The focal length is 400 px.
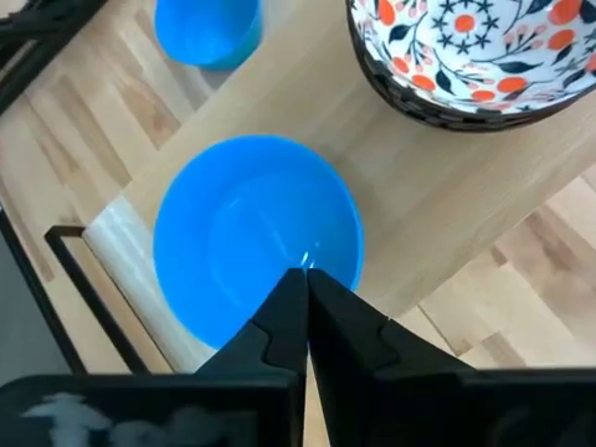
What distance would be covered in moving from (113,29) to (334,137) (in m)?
0.391

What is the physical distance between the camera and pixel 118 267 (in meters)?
0.300

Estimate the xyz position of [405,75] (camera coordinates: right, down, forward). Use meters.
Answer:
(0.051, -0.072, 0.197)

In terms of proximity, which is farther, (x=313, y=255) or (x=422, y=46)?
(x=313, y=255)

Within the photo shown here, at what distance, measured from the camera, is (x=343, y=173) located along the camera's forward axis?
0.852 feet

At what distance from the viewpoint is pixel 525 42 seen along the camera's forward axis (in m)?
0.203

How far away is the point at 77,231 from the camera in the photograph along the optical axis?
0.307m

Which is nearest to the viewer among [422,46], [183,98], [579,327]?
[422,46]

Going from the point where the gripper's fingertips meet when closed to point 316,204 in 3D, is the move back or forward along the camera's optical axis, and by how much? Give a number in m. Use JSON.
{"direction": "forward", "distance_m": 0.126}

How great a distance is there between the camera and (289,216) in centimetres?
24.3

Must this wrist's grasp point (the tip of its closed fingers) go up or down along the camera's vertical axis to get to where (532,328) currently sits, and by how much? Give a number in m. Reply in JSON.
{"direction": "down", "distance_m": 0.072}

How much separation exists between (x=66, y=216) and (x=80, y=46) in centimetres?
22.1

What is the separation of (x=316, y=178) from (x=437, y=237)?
81 millimetres

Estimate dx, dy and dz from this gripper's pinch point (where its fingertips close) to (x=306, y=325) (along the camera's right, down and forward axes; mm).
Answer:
(-3, 0, -36)

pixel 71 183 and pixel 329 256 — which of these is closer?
pixel 329 256

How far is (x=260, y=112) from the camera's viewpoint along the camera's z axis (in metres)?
0.276

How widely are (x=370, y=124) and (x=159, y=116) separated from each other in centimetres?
30.3

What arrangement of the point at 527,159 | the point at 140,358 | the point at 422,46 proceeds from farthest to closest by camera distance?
the point at 140,358, the point at 527,159, the point at 422,46

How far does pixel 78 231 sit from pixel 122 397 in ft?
1.039

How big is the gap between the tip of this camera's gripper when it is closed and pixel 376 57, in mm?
115

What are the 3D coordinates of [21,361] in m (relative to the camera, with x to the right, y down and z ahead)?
(-1.116, 0.560, 1.556)

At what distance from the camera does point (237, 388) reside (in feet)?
0.113

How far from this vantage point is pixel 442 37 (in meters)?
0.212

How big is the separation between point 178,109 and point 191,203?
0.861 ft

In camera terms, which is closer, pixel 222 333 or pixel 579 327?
pixel 222 333

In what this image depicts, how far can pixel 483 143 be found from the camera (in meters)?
0.239

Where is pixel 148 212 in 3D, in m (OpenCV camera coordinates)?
(-0.112, -0.008, 0.296)
